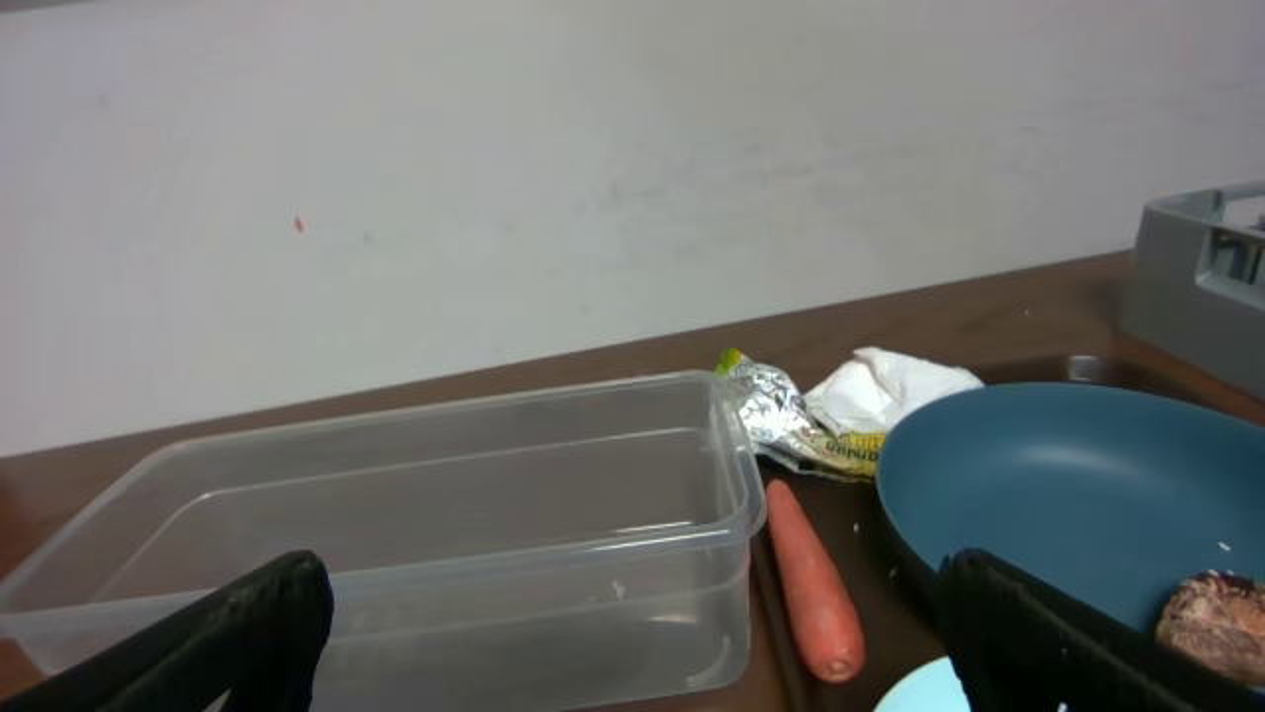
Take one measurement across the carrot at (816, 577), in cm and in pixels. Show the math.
Actual span ≈ 2.7 cm
Endpoints: (783, 589), (837, 571)
Span in the image = √((837 - 783)² + (589 - 571)²) = 57 px
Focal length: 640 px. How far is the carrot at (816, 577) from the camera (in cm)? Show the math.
Depth = focal length · actual span / span in the image = 640 · 2.7 / 57 = 30.3 cm
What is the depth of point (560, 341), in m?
0.63
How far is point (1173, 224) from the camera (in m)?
0.46
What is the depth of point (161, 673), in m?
0.06
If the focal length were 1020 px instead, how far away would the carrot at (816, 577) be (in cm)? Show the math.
Depth = focal length · actual span / span in the image = 1020 · 2.7 / 57 = 48.3 cm
